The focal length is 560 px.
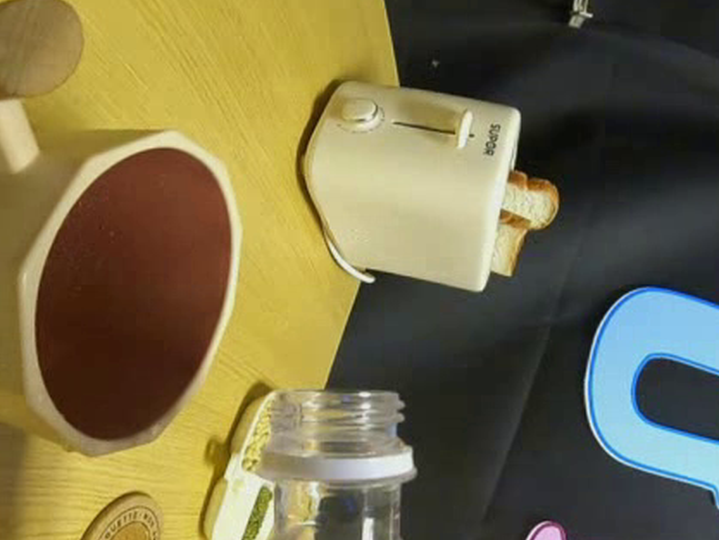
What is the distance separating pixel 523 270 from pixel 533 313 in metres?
0.08

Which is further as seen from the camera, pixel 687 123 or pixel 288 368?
pixel 687 123

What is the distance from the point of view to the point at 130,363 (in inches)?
5.03

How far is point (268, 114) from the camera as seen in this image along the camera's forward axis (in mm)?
402

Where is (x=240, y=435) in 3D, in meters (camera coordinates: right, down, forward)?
(-0.089, 0.137, 0.393)

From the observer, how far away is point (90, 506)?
9.23 inches

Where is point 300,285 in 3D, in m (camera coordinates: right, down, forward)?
(-0.054, 0.016, 0.531)

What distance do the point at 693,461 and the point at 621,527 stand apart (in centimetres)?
15.3

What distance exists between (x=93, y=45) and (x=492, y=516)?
71.3cm

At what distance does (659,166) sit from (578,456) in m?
0.57

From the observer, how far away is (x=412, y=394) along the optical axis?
74.0 centimetres

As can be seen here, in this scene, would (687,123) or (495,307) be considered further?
(687,123)

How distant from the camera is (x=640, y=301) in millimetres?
761

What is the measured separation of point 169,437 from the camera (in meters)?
0.31

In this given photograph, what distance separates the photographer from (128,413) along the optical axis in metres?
0.11

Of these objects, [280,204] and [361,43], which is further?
[361,43]

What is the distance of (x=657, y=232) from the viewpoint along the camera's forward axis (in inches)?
31.78
